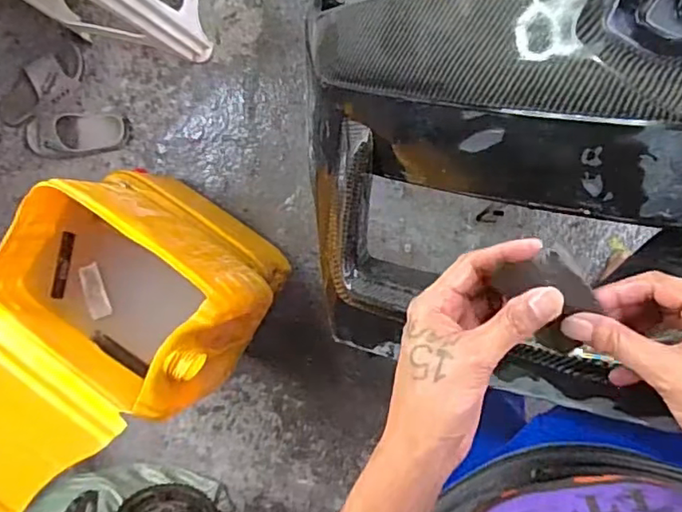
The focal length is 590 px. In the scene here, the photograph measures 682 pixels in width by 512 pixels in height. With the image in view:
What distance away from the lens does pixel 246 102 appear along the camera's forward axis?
1393 mm

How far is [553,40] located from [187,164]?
1136 mm

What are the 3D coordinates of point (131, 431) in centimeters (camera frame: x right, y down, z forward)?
(-51.1, 41.9, 160.1)

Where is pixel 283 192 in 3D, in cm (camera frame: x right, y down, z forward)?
(-13.1, -15.7, 139.9)

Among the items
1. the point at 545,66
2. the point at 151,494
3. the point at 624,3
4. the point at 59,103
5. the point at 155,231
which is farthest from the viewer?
the point at 59,103

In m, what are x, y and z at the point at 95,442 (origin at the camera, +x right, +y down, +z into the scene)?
(-0.356, 0.264, 0.958)

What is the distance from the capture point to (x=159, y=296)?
44.34 inches

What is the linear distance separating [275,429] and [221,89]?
802 millimetres

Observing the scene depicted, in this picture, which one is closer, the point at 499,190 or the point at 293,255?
the point at 499,190

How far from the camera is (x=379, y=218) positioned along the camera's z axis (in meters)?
1.320

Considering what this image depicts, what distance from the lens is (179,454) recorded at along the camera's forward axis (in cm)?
152.5

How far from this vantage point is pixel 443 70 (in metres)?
0.550

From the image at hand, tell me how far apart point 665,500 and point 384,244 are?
1014mm

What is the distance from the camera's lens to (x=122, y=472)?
1478 millimetres

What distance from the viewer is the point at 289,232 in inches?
55.31

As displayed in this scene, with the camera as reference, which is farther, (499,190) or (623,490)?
(499,190)

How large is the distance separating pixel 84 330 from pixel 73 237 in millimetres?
166

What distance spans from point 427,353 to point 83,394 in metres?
0.857

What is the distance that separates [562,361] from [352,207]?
0.987 ft

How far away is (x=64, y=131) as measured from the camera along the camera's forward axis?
147.8 centimetres

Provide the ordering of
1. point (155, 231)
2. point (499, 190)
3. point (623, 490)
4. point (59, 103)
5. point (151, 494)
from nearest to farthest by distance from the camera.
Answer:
1. point (623, 490)
2. point (499, 190)
3. point (155, 231)
4. point (151, 494)
5. point (59, 103)

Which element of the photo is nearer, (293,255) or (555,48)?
(555,48)

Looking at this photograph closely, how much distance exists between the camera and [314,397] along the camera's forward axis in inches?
55.28
